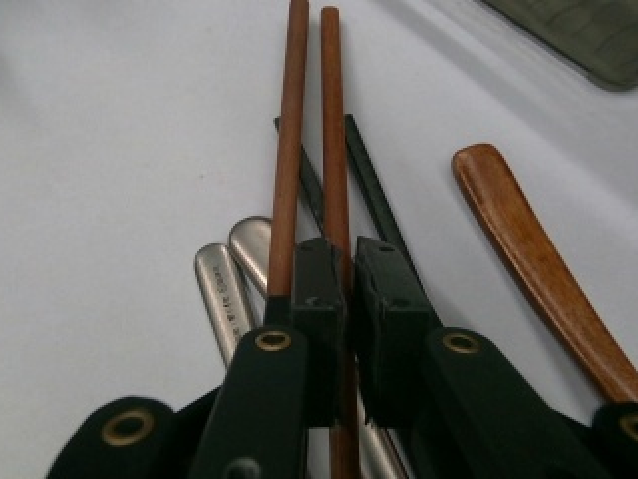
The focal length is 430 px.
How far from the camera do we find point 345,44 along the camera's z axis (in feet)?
0.564

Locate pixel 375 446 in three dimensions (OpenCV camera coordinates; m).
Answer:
(0.012, 0.043, 0.090)

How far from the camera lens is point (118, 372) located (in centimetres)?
12.4

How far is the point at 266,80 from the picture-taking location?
0.548ft

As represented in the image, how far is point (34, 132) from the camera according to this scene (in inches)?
6.45

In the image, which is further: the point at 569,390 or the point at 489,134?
the point at 489,134

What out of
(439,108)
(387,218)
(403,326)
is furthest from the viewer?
(439,108)

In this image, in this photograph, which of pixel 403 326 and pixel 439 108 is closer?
pixel 403 326

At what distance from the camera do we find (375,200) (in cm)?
13.9

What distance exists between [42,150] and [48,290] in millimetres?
58

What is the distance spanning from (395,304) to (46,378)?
111 millimetres

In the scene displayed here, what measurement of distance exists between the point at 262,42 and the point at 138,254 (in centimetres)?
9.9

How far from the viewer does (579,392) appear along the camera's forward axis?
0.116 m

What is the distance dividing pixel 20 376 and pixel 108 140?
8.6cm

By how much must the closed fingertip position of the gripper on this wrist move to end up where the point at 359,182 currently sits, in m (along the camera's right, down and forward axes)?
(0.010, -0.025, 0.031)

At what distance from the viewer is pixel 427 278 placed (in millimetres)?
131

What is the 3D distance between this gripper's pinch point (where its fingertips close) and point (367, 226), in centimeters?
3.2

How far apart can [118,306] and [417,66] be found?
0.446 feet

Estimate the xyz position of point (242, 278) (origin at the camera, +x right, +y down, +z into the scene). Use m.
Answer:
(-0.024, 0.012, 0.132)

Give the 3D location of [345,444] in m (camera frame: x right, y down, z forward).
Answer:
(0.005, 0.039, 0.083)

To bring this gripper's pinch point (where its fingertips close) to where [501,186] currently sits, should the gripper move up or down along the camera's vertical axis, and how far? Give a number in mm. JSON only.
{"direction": "up", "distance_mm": 23}

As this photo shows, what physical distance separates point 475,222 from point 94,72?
0.525 ft

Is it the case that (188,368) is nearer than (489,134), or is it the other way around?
(188,368)

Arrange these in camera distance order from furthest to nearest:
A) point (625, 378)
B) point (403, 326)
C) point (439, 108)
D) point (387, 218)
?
point (439, 108)
point (387, 218)
point (625, 378)
point (403, 326)

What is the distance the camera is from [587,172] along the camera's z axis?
143 mm

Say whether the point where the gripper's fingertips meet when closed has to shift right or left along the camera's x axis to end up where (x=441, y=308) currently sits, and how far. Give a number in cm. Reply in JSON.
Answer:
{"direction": "right", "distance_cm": 3.2}

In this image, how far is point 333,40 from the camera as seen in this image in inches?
6.32
